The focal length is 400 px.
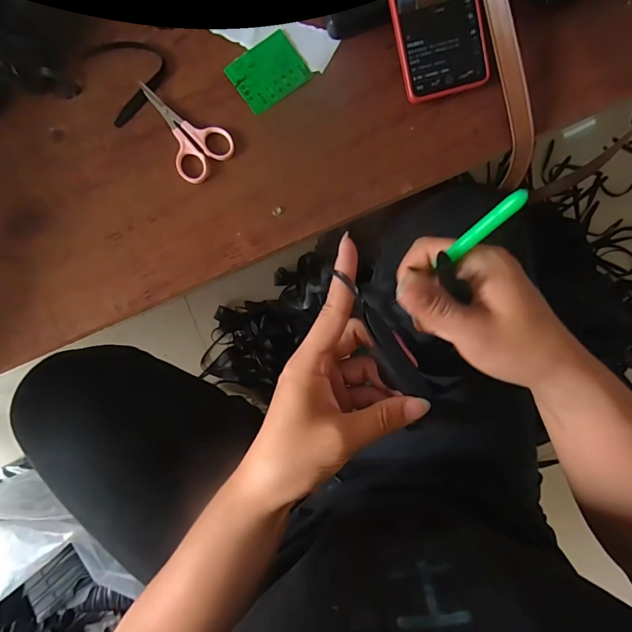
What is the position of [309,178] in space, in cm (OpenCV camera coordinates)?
(-0.6, -13.6, 39.2)

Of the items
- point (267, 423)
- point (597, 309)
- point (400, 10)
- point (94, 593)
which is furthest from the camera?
point (597, 309)

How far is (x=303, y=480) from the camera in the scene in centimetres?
23.1

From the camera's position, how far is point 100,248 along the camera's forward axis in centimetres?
39.9

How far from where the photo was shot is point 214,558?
0.818 feet

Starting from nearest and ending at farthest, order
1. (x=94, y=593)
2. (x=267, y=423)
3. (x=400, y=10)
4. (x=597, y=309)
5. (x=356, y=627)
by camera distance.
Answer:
(x=356, y=627), (x=267, y=423), (x=400, y=10), (x=94, y=593), (x=597, y=309)

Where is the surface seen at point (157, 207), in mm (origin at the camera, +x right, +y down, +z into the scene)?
(-158, -109, 396)

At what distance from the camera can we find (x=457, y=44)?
1.220ft

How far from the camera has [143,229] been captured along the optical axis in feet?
1.30

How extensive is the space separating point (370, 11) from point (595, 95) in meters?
0.23

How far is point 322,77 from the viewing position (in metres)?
0.40

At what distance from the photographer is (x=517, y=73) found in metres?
0.36

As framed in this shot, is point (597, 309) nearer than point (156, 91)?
No

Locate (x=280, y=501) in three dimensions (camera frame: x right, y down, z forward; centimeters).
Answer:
(-2.1, 11.0, 23.4)

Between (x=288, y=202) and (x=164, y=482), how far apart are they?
420 millimetres

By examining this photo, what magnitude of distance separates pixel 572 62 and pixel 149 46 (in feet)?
1.38

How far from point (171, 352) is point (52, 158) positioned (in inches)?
19.18

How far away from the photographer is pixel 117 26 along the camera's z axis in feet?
1.35

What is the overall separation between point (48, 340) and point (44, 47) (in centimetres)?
29.6

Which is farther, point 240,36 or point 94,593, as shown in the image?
point 94,593

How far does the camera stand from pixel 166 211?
1.294 ft

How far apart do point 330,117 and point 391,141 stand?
0.07 metres
